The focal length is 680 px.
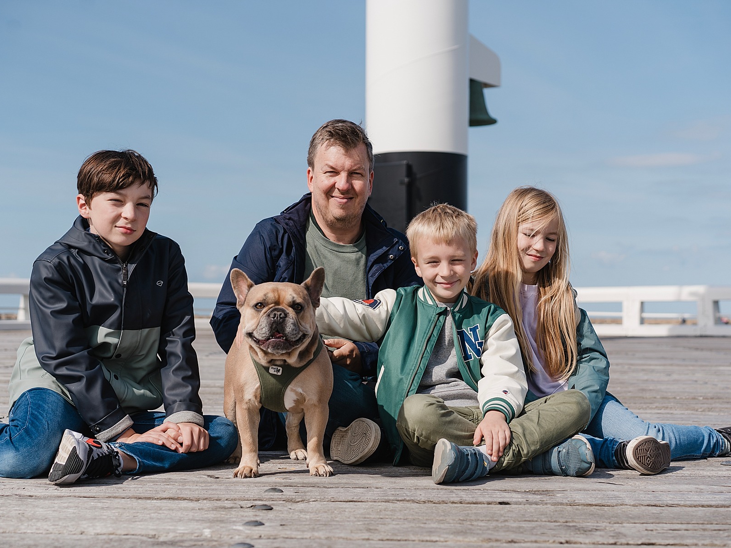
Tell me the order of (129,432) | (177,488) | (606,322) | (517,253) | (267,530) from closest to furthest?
(267,530) < (177,488) < (129,432) < (517,253) < (606,322)

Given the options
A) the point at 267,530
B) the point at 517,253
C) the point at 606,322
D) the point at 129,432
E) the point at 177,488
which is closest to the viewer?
the point at 267,530

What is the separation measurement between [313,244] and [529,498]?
71.0 inches

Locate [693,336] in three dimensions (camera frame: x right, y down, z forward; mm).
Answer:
(7128, 1366, 14807)

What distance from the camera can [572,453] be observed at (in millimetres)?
2807

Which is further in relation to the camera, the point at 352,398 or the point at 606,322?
the point at 606,322

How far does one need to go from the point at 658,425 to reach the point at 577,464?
77 cm

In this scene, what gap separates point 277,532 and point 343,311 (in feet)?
4.40

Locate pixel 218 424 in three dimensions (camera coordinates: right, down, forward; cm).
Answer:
(-66, 67, 302)

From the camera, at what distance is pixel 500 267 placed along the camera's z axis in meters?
3.50

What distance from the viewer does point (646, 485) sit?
104 inches

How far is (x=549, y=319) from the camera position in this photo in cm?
338

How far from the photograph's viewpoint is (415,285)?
354 centimetres

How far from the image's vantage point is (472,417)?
2.94 m

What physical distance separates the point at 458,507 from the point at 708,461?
5.33 ft

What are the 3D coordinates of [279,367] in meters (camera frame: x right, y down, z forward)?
(-0.35, 0.38, 2.75)

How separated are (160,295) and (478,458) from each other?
5.28 ft

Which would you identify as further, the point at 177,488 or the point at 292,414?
the point at 292,414

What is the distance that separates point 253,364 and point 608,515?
1.44 metres

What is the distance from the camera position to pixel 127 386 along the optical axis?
9.93 ft

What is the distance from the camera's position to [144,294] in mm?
3072

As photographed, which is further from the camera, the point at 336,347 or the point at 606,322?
the point at 606,322

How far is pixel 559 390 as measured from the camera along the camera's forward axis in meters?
3.31
